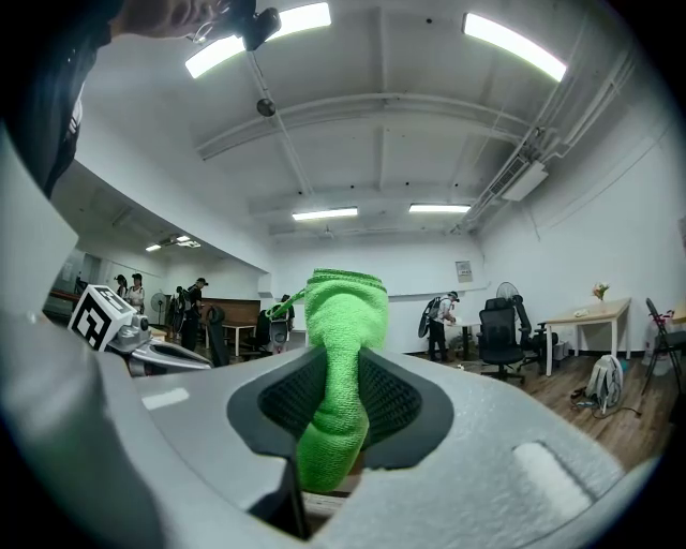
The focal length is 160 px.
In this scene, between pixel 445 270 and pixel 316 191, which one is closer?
pixel 316 191

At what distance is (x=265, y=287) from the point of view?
377.0 centimetres

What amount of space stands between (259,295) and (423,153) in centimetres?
460.1

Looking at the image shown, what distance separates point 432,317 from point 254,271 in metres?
4.423

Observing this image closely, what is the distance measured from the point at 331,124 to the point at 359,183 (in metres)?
1.181

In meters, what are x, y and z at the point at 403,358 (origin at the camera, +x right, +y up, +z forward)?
(0.034, -0.054, 0.084)

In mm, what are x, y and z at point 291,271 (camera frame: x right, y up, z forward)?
(-1358, -119, 3982)

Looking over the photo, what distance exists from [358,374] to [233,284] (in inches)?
201.36

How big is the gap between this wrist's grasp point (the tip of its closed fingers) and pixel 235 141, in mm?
2851

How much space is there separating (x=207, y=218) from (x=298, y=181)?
165.3 cm

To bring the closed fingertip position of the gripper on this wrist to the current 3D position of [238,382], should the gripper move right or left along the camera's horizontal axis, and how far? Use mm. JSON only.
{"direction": "left", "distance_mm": 43}

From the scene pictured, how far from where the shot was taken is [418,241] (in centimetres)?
378.8

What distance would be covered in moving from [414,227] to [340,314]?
386.2 centimetres

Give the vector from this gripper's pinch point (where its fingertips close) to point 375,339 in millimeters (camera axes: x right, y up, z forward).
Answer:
(30, 0, 5)

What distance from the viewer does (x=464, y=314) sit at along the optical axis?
317.4 cm

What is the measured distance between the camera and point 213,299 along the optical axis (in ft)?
13.335

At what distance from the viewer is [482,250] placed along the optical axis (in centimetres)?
339.0

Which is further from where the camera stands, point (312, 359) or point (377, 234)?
point (377, 234)

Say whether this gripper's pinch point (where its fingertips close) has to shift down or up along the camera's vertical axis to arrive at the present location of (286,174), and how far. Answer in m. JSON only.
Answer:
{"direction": "up", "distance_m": 1.648}

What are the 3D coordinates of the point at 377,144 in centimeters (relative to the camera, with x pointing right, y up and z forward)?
(49.0, 181.0, 202.1)

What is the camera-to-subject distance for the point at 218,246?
2.297m

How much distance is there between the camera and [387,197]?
9.220ft

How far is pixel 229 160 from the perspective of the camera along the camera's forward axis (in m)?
1.996

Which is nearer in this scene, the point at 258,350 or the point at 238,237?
the point at 238,237

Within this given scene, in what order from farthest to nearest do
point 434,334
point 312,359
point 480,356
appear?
1. point 434,334
2. point 480,356
3. point 312,359

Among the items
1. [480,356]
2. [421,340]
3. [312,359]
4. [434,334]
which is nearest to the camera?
[312,359]

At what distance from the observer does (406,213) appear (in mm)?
3410
